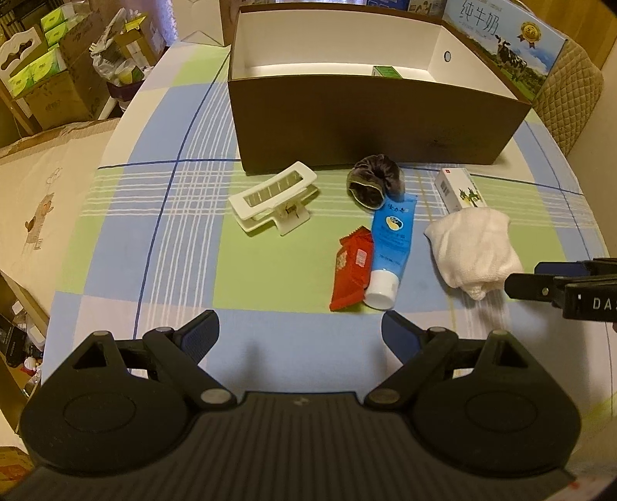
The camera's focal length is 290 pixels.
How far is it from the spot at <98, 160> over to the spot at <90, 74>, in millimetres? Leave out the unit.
454

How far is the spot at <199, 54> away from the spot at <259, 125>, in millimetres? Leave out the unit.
358

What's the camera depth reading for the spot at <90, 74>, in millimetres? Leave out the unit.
731

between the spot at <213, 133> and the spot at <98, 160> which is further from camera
spot at <98, 160>

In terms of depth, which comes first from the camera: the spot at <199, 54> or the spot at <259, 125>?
spot at <259, 125>

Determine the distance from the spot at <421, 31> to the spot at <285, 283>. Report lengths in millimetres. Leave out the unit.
467

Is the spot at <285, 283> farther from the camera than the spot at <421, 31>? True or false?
false

